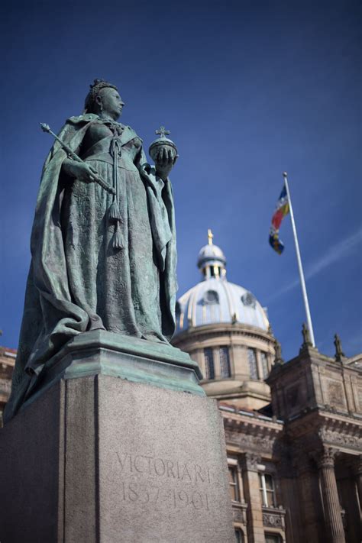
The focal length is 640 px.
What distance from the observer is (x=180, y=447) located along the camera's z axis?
4.50 m

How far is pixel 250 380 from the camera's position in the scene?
59.5 metres

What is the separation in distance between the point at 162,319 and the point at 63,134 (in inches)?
77.8

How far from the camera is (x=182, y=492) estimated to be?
432cm

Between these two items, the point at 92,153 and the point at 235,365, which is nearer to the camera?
the point at 92,153

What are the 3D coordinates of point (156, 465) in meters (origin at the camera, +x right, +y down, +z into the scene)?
(-0.17, 1.30, 4.30)

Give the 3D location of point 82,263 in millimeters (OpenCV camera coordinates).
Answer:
(-820, -63, 5312)

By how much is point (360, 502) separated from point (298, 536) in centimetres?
502

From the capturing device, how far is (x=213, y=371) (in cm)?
6122

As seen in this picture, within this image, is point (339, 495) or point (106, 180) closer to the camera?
point (106, 180)

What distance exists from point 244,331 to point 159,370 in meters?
59.5

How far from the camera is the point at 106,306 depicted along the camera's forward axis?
203 inches

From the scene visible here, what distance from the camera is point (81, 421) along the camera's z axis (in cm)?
421

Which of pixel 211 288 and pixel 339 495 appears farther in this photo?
pixel 211 288

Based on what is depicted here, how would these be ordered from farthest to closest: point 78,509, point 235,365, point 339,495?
point 235,365, point 339,495, point 78,509

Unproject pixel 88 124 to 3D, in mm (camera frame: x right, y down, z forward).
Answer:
(-886, -1401, 6117)

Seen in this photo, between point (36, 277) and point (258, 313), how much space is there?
64459 mm

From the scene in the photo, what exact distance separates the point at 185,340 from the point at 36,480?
60234mm

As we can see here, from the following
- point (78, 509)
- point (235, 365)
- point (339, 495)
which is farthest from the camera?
point (235, 365)

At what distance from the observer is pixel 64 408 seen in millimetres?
4277

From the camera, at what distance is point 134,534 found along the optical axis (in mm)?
3955

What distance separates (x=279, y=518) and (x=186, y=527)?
39.8 m

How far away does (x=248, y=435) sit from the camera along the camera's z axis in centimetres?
4266
